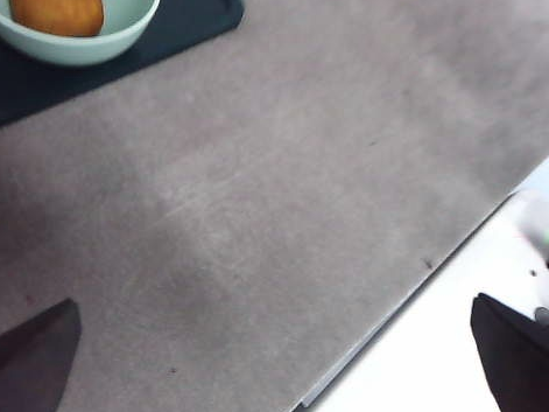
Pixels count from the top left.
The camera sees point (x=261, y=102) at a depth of 0.414 m.
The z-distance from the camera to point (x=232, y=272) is 0.351 m.
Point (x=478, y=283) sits 0.419 m from the camera.
